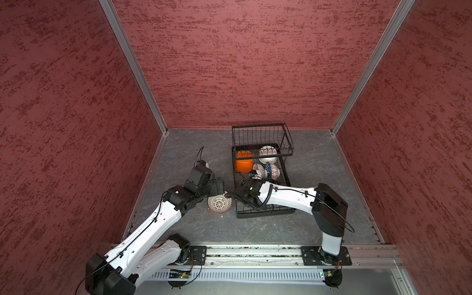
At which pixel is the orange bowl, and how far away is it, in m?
(244, 165), 0.972 m
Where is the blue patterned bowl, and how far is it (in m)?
(273, 171), 0.893 m
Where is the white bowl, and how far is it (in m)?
(272, 160), 1.011 m
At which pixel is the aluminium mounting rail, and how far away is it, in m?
(219, 255), 0.764 m
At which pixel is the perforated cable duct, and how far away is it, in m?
(158, 274), 0.712 m
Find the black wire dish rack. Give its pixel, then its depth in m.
(257, 150), 1.090 m
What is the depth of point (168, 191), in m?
0.556
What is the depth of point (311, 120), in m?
1.209
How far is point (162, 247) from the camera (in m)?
0.597
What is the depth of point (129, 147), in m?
0.894
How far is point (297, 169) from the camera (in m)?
1.041
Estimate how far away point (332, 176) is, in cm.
101.0
